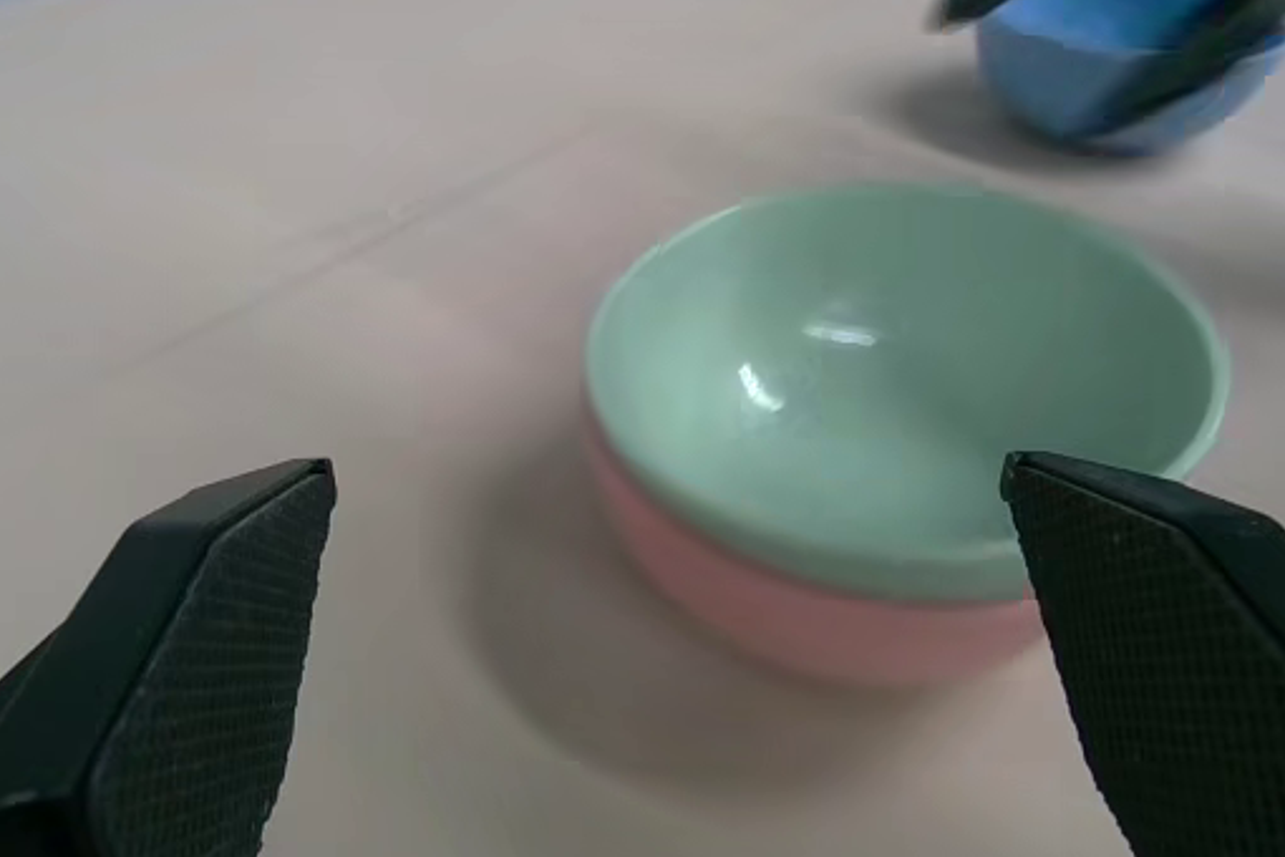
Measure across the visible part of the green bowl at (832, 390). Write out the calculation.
Actual size ≈ 13.1 cm
Edge pixels: (589, 381), (1223, 405)
Size in pixels = √((1223 − 589)² + (405 − 381)²) = 634 px
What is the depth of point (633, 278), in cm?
25.3
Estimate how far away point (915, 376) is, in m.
0.28
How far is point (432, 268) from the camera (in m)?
0.36
